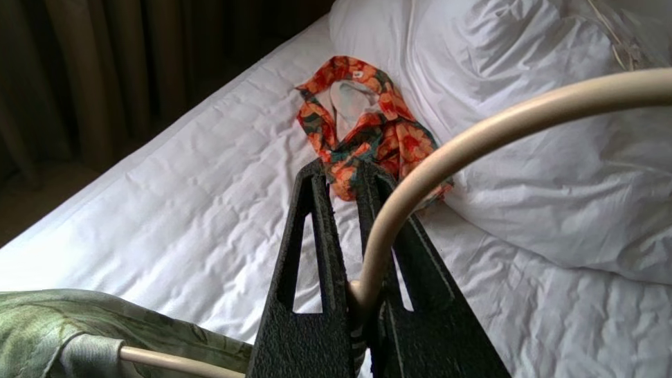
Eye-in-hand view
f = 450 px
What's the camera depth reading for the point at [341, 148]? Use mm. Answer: 953
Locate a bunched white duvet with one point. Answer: [557, 149]
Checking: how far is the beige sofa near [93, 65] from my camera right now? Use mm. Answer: Can't see any beige sofa
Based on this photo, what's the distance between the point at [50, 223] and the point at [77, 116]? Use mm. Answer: 869
